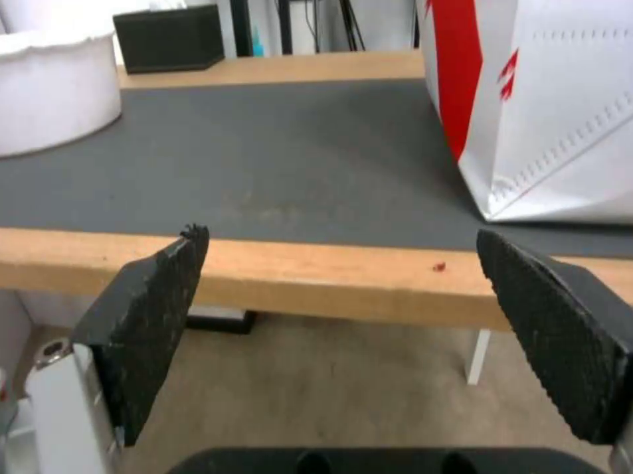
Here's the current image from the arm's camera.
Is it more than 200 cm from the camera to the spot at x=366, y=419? No
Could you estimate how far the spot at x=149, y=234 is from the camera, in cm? Approx. 27.3 cm
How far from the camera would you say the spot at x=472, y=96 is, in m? Approx. 0.248 m
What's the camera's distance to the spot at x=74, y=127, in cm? Approx. 42.6 cm
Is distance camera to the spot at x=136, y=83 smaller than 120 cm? Yes
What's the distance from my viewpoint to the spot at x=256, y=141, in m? Approx. 0.394 m
